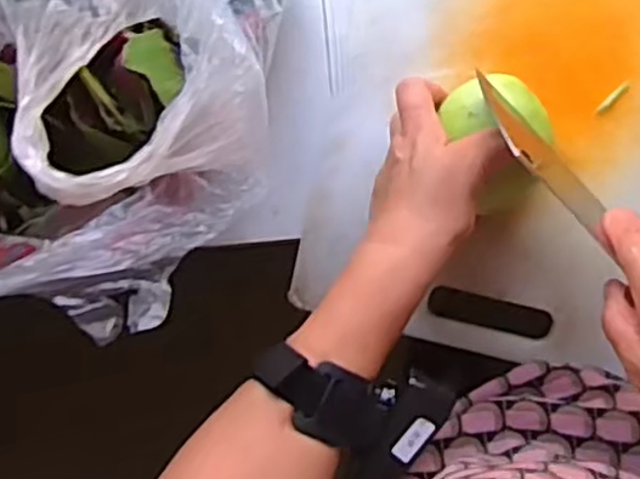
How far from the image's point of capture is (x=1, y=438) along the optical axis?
168.4 centimetres

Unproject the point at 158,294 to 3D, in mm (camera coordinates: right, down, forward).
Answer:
(-80, 27, 426)

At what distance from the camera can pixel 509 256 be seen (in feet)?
1.718

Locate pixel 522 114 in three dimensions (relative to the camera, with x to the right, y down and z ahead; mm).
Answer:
(122, -75, 453)

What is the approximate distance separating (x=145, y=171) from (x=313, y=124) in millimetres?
235

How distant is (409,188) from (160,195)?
0.472 feet

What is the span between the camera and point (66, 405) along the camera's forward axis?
175.7cm

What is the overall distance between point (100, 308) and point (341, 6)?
26.3 cm

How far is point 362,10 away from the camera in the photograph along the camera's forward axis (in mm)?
537

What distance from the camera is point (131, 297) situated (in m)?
0.426

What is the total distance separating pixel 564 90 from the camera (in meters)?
0.496

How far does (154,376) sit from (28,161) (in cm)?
158.9

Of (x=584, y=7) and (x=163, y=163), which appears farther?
(x=584, y=7)

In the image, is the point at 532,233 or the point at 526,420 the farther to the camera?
the point at 532,233

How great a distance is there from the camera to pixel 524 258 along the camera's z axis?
1.708ft

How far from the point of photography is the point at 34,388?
5.511 ft

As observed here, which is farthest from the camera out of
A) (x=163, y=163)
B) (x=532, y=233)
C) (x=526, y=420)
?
(x=532, y=233)

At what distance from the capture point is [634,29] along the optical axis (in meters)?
0.483

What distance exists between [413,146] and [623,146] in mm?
152

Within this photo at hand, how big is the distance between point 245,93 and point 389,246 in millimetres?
108

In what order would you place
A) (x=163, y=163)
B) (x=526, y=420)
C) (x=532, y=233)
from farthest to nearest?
(x=532, y=233), (x=526, y=420), (x=163, y=163)

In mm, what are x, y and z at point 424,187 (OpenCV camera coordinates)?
(58, -29, 425)
